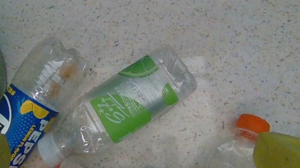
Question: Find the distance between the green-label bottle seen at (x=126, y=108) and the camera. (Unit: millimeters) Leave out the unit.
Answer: 224

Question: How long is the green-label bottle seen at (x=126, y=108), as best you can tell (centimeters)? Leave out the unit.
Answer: 16

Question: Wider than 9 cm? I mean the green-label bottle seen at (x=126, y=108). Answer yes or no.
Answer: No.

